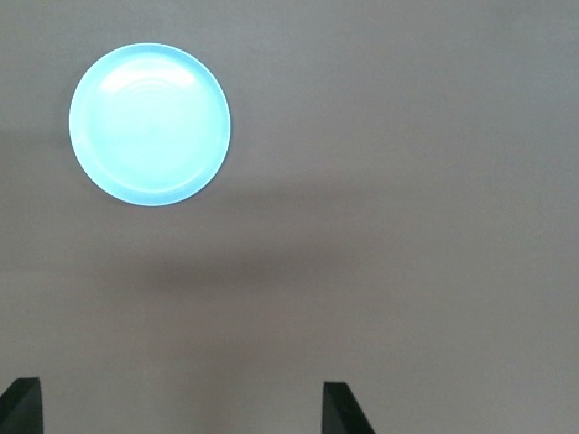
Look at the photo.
[request] Should the end effector go left or right so it's aligned with the pale blue plate seen at (150, 127)?
[reply] left
[request] In the end effector frame, what up/down move lines me up with the pale blue plate seen at (150, 127)? Report lengths in centimeters.
[reply] up by 12.0 cm
[request] How far is the pale blue plate seen at (150, 127) from where the picture was taken? Report lengths in centimeters.
[reply] 56.7 cm
